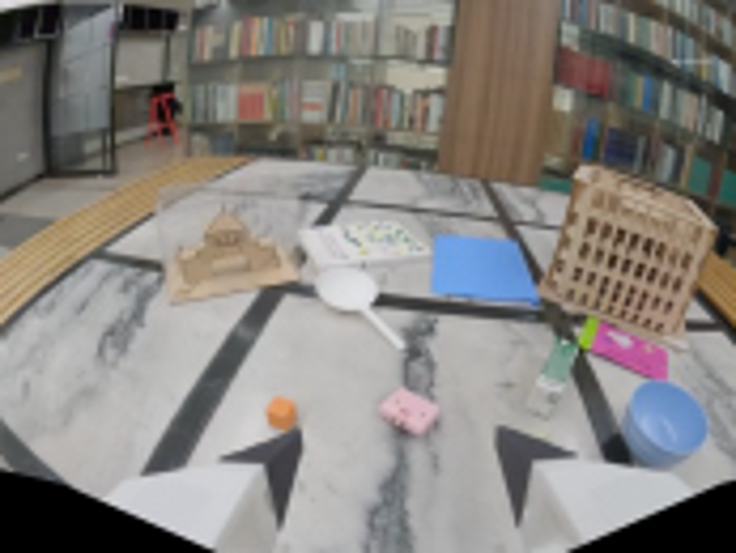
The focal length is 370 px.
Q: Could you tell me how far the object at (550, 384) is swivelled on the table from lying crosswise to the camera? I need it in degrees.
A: 51 degrees
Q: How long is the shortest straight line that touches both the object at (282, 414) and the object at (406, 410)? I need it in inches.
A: 4.2 inches
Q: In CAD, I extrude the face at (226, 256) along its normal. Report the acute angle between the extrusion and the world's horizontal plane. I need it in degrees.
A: 2 degrees
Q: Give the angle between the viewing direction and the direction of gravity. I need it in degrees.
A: 61 degrees
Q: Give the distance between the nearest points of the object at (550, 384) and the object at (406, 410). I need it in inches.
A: 5.3 inches
